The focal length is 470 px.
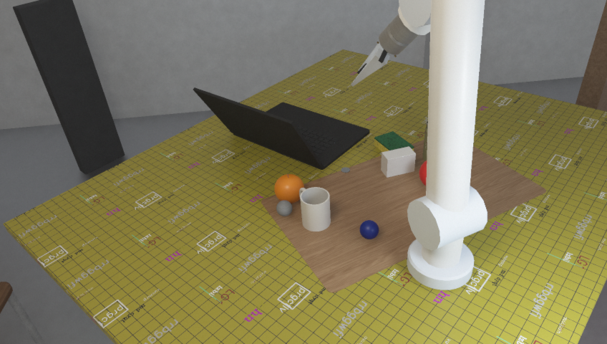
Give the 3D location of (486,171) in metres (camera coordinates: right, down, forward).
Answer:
(0.480, -0.001, 1.222)

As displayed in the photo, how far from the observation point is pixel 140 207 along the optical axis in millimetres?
1194

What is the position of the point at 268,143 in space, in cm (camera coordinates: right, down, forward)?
(-10.2, -8.2, 134.6)

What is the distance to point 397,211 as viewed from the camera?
3.660 feet

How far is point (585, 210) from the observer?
42.36 inches

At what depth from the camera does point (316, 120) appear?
1.49m

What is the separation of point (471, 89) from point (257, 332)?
56.6cm

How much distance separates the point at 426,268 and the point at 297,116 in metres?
0.75

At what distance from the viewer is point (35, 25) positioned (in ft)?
8.04

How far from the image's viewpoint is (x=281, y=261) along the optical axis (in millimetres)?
1006

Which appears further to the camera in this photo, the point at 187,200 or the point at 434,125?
the point at 187,200

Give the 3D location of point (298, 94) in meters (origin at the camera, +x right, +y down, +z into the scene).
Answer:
(-0.017, -0.280, 1.678)

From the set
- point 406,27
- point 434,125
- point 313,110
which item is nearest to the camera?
point 434,125

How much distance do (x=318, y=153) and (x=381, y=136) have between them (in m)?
0.19

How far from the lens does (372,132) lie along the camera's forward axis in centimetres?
142.6

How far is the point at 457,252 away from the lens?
89.6 centimetres

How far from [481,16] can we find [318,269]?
57.2 cm

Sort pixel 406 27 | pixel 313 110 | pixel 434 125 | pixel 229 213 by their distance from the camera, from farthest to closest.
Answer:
1. pixel 313 110
2. pixel 229 213
3. pixel 406 27
4. pixel 434 125

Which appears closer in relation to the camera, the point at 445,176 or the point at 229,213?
the point at 445,176

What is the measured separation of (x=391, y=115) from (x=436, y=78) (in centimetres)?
77.6

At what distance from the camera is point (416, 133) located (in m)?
1.40

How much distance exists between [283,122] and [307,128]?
13.15 inches

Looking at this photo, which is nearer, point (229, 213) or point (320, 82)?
point (229, 213)
